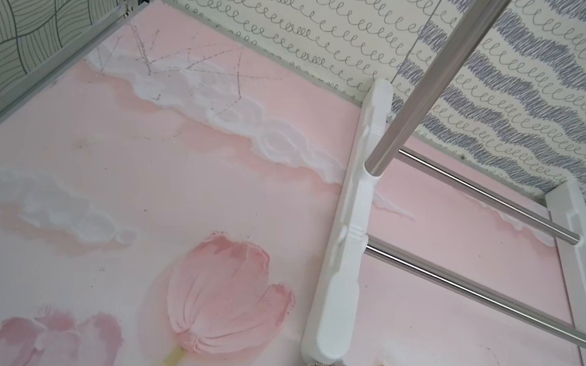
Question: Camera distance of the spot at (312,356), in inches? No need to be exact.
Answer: I'd estimate 11 in.

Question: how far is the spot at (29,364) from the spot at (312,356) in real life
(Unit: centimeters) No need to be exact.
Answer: Estimated: 20 cm.

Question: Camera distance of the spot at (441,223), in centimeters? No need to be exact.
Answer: It's about 44 cm away.

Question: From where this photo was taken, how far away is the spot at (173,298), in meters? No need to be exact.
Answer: Maybe 0.30 m.

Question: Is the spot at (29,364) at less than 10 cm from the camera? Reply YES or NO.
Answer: NO.

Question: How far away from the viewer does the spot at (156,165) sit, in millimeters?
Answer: I'd estimate 374 mm.

